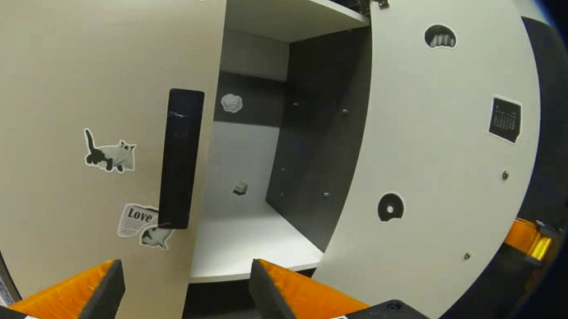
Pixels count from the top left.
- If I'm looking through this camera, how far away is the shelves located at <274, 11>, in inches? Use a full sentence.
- Along the camera's viewing axis, the shelves located at <274, 11> is 13.4 inches out.
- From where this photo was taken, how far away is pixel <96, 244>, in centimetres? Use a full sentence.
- Measured from the camera, pixel <96, 244> is 21.2 centimetres away.
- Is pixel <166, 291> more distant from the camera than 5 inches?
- Yes
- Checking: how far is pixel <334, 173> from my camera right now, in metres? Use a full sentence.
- Seen from the camera, pixel <334, 173> lies at a depth of 0.438 metres.
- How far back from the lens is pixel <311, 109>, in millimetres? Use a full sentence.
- Seen from the camera, pixel <311, 109> lies at a depth of 500 millimetres.
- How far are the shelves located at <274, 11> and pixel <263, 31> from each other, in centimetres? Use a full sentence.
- From the shelves located at <274, 11> to pixel <263, 31> it is 12.6 centimetres.
